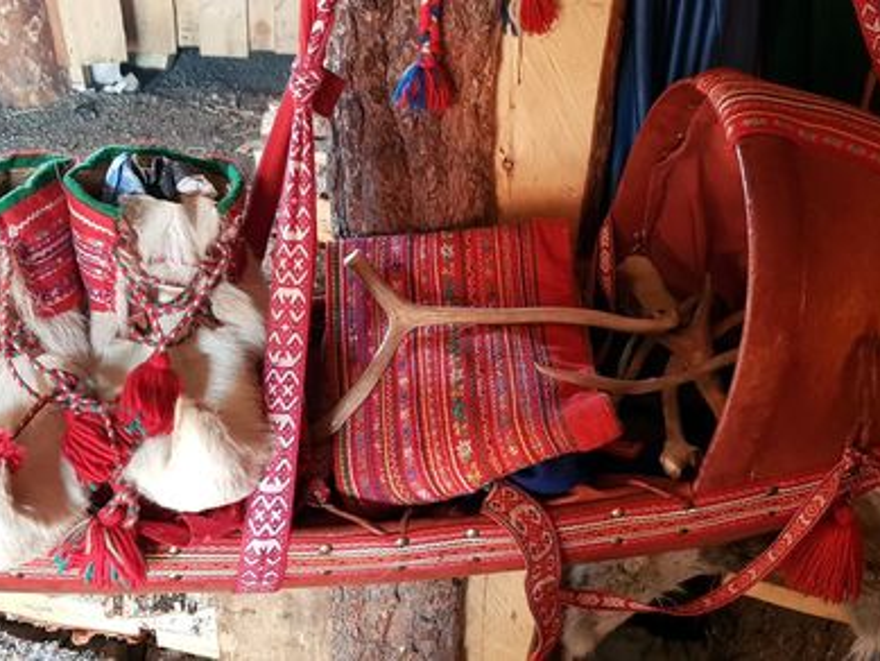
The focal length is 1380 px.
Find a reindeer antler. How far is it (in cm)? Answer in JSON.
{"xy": [455, 315], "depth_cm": 118.0}
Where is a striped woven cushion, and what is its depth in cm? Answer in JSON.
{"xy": [460, 370], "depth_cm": 116.9}
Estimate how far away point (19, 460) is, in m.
1.012
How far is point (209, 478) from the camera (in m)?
1.040
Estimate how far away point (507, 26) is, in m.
1.231
